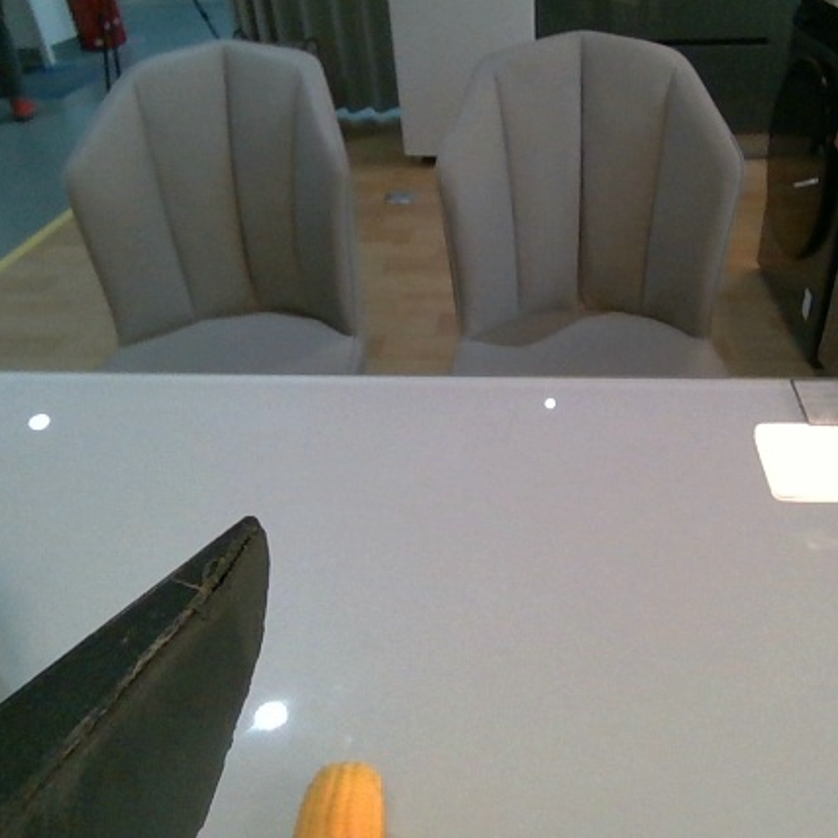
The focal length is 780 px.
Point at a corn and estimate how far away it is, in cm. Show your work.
Position in the image: (342, 805)
Edges: (303, 799), (383, 799)
Apparent size = 383 − 303 = 80 px
Actual size ≈ 3.9 cm
Depth = focal length × actual size / apparent size = 780 × 3.9 / 80 = 38.0 cm
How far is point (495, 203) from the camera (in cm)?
118.9
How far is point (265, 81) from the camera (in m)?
1.14
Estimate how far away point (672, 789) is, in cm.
43.2
